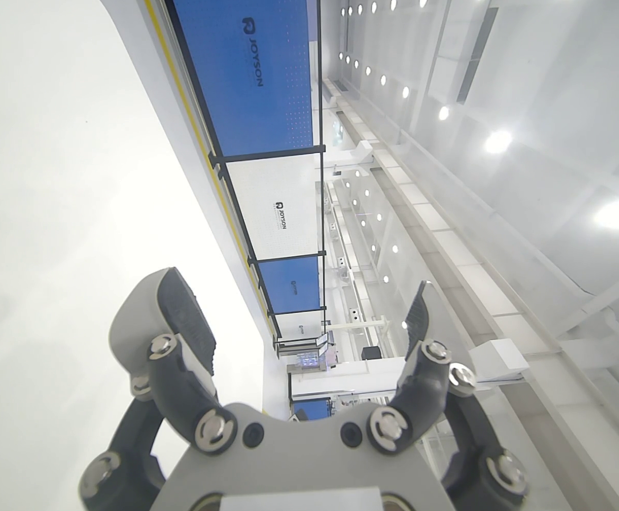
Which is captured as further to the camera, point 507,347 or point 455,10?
point 455,10

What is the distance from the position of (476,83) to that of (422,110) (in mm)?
1128

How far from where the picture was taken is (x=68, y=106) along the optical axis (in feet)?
0.696

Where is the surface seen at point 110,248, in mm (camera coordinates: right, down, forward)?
(-223, -8, 252)

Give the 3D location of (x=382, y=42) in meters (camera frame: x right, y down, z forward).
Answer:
(1.582, -4.627, 5.287)

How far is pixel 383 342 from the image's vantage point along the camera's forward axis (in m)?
4.729

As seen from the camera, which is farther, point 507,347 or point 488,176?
point 488,176

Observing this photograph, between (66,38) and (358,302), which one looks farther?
(358,302)

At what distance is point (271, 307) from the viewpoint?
340.0cm

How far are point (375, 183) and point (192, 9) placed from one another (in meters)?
4.635

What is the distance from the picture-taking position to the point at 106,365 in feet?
0.747

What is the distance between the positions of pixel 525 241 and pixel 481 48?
265.7cm

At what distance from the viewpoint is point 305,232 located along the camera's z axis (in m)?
2.625

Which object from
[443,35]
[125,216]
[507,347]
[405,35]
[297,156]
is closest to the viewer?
[125,216]

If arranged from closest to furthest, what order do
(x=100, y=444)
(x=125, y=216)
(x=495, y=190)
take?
(x=100, y=444), (x=125, y=216), (x=495, y=190)

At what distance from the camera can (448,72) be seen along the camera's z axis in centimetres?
374.4

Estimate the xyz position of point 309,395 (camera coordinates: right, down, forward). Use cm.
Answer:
(0.0, 218.2, 360.9)

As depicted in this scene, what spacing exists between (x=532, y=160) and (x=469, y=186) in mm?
898

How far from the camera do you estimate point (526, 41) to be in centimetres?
266.0

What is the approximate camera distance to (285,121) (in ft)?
6.493

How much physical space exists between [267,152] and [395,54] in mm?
4699

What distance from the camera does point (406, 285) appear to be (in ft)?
15.113

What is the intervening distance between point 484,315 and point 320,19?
354.5 cm
